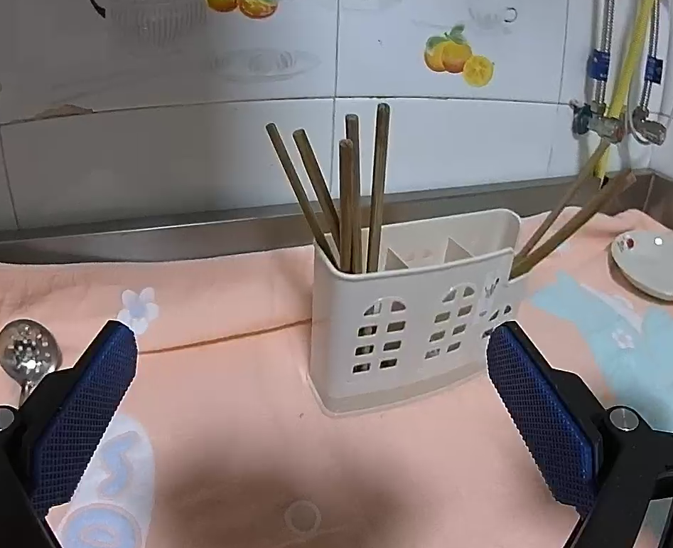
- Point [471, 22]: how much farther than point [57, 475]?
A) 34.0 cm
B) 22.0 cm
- A) 34.0 cm
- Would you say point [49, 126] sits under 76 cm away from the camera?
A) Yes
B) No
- A) Yes
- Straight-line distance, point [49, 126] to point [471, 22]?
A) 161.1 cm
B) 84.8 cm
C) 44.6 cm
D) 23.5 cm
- C) 44.6 cm
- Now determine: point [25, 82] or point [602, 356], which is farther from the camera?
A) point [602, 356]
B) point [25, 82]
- A) point [602, 356]
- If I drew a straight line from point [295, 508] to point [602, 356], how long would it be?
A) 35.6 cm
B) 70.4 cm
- A) 35.6 cm
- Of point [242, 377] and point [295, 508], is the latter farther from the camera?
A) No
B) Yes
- A) No
